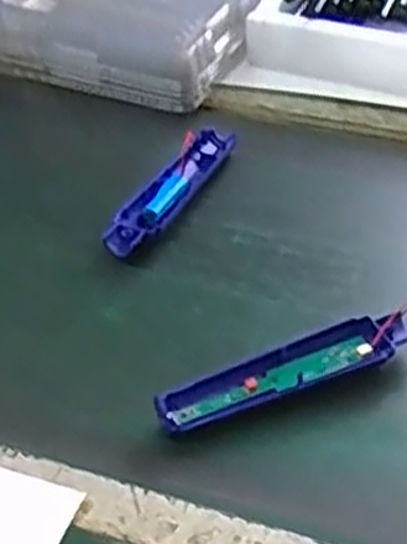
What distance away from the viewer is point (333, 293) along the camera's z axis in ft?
2.043

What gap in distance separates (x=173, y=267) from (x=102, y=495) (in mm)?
205

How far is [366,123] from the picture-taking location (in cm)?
80.0

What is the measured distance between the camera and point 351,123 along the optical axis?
79.7cm

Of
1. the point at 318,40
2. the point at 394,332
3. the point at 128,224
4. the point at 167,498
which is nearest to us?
the point at 167,498

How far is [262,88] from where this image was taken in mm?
847

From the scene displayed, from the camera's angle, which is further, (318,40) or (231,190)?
(318,40)

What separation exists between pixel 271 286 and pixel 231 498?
166 millimetres

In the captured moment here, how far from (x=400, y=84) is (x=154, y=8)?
241 mm

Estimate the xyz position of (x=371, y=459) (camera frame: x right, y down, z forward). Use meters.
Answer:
(0.102, 0.113, 0.538)

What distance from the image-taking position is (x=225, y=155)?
758 mm

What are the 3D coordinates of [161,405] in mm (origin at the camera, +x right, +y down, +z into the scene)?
(-25, 80, 537)

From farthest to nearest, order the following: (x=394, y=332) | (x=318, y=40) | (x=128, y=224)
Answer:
1. (x=318, y=40)
2. (x=128, y=224)
3. (x=394, y=332)

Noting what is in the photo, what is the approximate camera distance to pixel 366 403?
552 mm

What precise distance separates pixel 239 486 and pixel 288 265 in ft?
0.597

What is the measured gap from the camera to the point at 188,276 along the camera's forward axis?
2.136 ft

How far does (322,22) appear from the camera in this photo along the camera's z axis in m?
0.856

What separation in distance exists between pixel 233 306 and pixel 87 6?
1.232 feet

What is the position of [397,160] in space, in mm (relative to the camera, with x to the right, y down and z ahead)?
(162, -91, 766)

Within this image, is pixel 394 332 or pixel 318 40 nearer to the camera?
pixel 394 332

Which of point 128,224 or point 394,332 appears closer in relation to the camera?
point 394,332

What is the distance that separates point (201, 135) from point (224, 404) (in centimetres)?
29.0

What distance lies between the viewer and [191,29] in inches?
33.99
